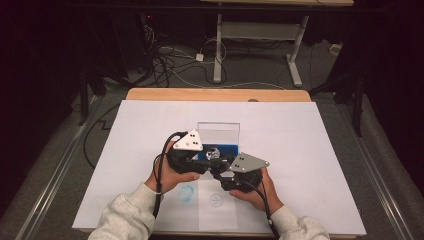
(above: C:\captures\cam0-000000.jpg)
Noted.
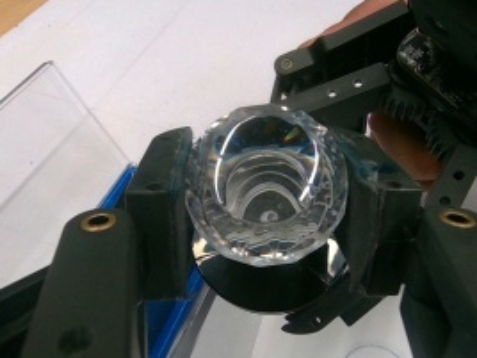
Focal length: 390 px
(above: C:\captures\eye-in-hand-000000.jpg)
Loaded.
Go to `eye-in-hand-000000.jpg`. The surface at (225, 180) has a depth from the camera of 3.8 in.
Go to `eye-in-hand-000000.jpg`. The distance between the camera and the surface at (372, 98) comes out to 5.9 in.
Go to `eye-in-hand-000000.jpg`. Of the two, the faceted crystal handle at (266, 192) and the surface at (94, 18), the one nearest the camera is the faceted crystal handle at (266, 192).
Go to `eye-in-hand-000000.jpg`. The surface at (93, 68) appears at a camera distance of 14.1 in.
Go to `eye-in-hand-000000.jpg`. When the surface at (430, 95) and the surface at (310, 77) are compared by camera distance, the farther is the surface at (310, 77).
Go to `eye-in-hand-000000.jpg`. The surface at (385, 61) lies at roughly 6.5 in from the camera.
